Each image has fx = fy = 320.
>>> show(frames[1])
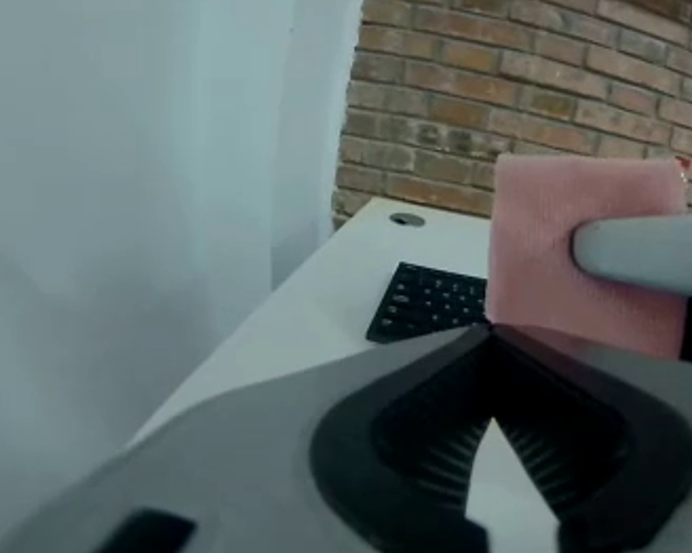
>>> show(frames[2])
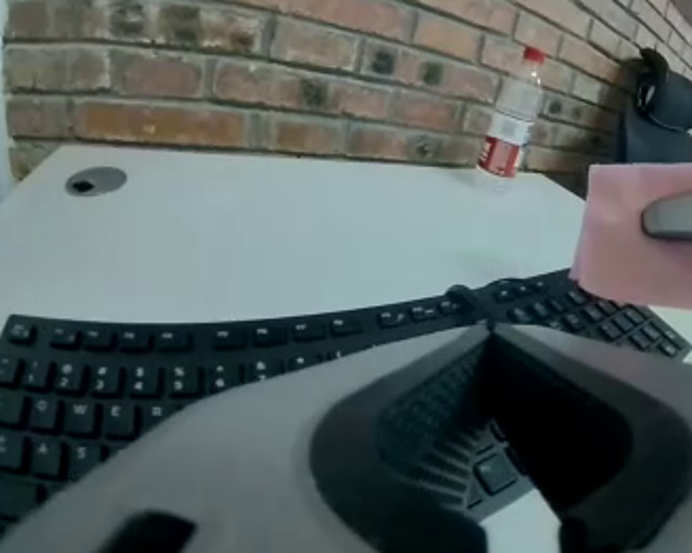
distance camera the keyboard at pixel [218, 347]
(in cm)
It's 17.5 centimetres away.

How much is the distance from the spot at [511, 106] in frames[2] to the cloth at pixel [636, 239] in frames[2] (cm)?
About 28.5 centimetres, straight-line.

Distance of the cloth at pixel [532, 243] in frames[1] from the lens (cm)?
12.8 centimetres from the camera.

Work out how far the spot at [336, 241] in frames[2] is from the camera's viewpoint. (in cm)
That's 30.7 centimetres.

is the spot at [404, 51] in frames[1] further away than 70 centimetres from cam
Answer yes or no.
No.

